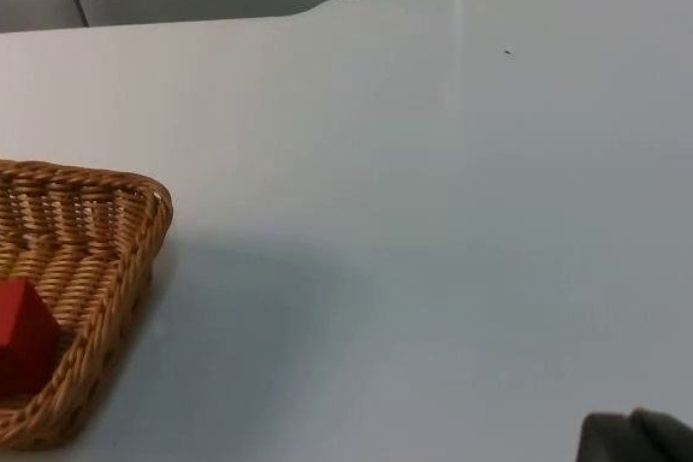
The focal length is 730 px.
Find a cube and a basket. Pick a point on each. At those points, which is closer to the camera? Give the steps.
Cube: at (3, 336), depth: about 40.8 cm
Basket: at (148, 214), depth: about 45.8 cm
Compare the depths: 40.8 < 45.8
Closer to the camera: cube
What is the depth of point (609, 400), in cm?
43.0
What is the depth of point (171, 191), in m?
0.574
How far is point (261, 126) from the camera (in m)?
0.620
